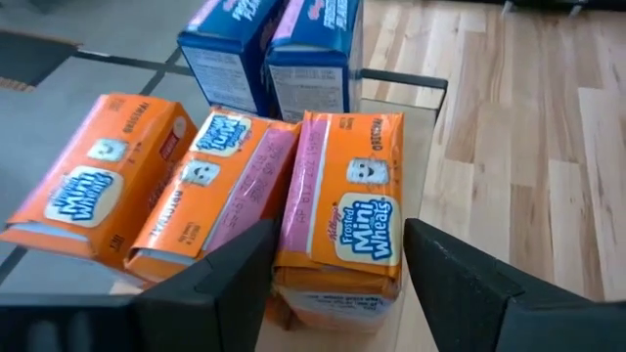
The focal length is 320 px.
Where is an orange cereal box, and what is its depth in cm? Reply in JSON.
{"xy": [81, 215], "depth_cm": 11.0}
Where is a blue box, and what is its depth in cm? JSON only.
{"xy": [316, 47], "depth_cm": 14.8}
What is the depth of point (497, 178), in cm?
40.2
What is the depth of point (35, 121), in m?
1.88
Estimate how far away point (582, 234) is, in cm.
35.4
